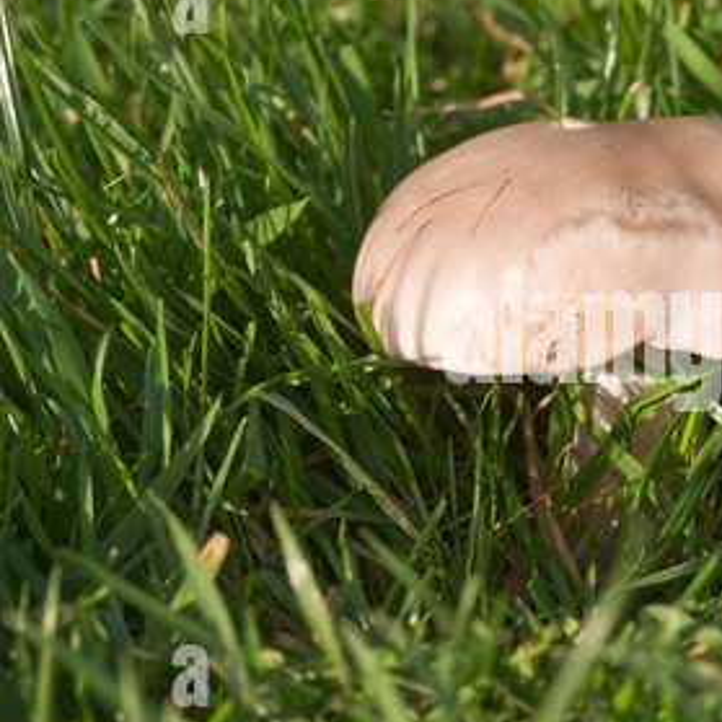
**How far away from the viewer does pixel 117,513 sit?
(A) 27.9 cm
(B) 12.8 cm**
A

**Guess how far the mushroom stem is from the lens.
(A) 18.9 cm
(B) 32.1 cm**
B

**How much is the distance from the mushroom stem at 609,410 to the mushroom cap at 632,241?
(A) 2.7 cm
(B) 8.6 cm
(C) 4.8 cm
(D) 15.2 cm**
C

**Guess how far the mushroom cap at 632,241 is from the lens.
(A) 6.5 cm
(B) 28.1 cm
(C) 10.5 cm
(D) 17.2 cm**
B

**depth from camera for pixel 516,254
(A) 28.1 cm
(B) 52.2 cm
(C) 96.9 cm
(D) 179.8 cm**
A

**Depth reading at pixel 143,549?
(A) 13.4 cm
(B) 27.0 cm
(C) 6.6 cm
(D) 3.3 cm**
B

